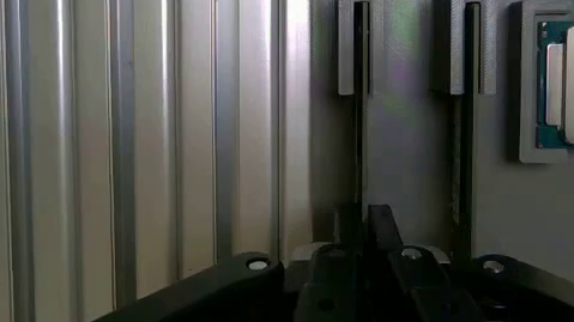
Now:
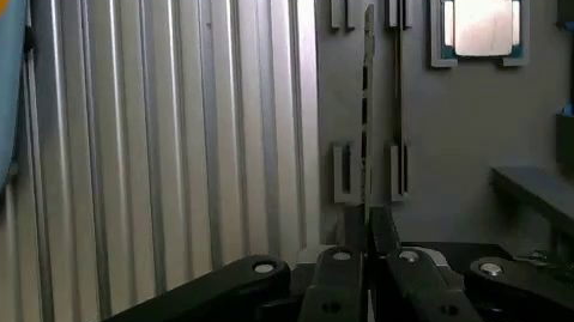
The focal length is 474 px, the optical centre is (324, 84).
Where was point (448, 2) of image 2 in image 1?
[554, 46]
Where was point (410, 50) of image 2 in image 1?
[480, 124]
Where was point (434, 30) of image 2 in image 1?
[526, 96]
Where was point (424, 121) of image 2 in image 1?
[499, 248]
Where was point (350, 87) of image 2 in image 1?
[371, 185]
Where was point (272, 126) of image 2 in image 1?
[233, 242]
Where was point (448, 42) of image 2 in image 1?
[552, 119]
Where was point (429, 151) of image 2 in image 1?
hidden
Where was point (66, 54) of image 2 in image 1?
out of view
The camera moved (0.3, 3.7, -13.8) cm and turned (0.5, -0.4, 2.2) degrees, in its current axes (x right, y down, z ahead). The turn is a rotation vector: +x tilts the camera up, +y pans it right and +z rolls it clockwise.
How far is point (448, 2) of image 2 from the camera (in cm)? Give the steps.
Same point in image 1: (554, 46)
Lens distortion: small
Corrected for the turn = (554, 46) rotated by (-0.5, 0.4, -2.2) degrees = (556, 41)
Shift in x = 556 - 448 = 108 px
Pixels from centre = 556 - 324 = 232 px
Depth = (focal length × move right - pixels from centre × move ahead) / shift = (474 × 0.3 - 232 × (-13.8)) / 108 = (142.2 - (-3201.6)) / 108 = 3343.8 / 108 = 31.0 cm
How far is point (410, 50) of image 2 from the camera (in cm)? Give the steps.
Same point in image 1: (480, 124)
Lens distortion: small
Corrected for the turn = (480, 124) rotated by (-0.5, 0.4, -2.2) degrees = (485, 122)
Shift in x = 485 - 410 = 75 px
Pixels from centre = 485 - 324 = 161 px
Depth = (focal length × move right - pixels from centre × move ahead) / shift = (474 × 0.3 - 161 × (-13.8)) / 75 = (142.2 - (-2221.8)) / 75 = 2364 / 75 = 31.5 cm
